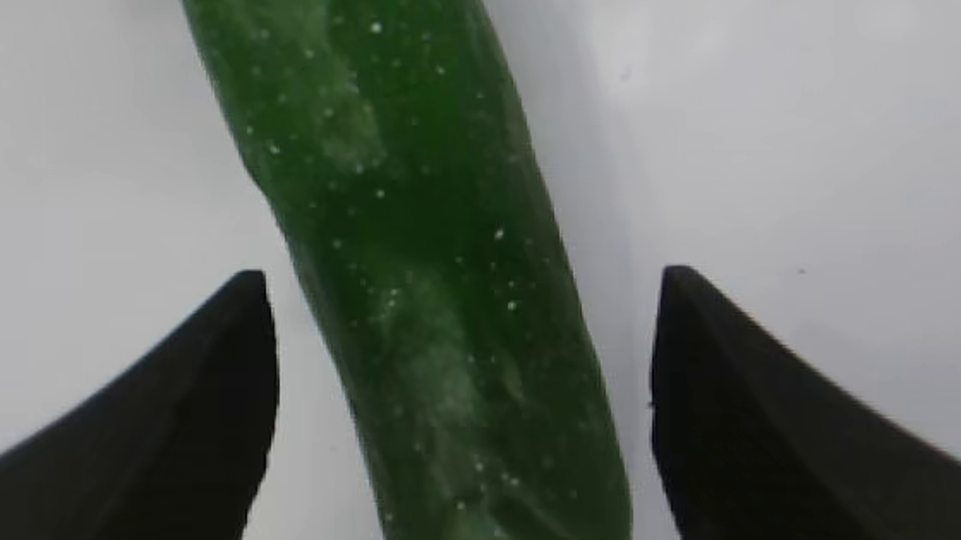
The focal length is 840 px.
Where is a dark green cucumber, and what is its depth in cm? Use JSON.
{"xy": [347, 42], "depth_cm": 12.0}
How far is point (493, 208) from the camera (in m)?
0.13
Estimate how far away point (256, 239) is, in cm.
15.4
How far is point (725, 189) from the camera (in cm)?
18.1
